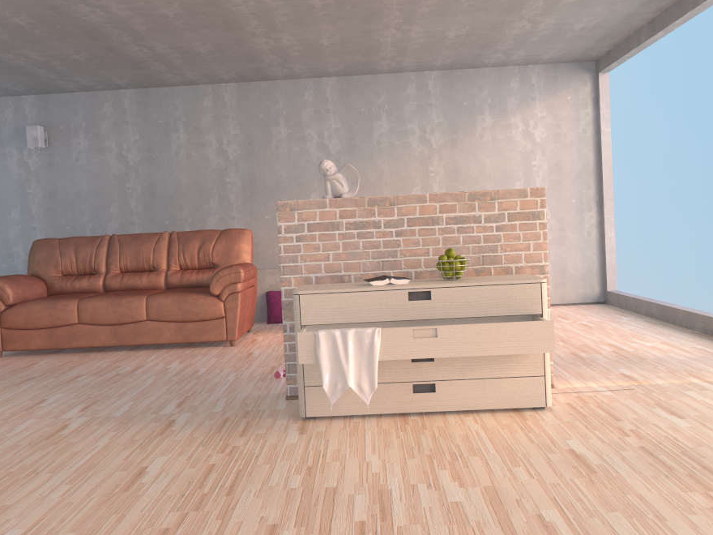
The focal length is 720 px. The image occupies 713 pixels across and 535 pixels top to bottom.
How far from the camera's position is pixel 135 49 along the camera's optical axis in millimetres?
5859

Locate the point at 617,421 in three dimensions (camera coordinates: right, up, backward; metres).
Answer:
(1.13, -0.66, -3.15)

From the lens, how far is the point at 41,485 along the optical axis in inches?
104

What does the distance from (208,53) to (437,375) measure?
398 centimetres

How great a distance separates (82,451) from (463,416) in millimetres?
1695

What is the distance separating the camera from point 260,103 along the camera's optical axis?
738 cm

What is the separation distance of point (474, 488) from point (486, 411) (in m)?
1.01

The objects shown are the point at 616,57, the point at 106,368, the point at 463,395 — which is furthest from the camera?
the point at 616,57

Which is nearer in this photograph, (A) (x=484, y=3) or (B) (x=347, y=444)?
(B) (x=347, y=444)

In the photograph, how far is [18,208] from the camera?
7.46 meters

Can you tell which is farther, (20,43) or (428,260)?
(20,43)

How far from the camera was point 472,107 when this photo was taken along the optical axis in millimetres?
7360

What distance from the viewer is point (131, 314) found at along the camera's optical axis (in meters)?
5.73

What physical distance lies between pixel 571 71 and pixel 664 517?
19.7 feet

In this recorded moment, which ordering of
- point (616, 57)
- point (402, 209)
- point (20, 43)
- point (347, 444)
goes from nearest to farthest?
point (347, 444)
point (402, 209)
point (20, 43)
point (616, 57)

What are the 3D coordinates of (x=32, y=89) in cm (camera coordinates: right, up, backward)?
(-327, 179, -714)

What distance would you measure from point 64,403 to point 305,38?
11.3ft

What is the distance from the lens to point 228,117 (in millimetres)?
7389

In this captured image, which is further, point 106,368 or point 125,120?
point 125,120

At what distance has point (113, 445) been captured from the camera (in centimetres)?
312

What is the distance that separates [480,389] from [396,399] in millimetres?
394

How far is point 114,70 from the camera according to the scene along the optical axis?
656 cm

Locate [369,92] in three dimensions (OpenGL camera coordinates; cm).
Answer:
(14, 180, -736)
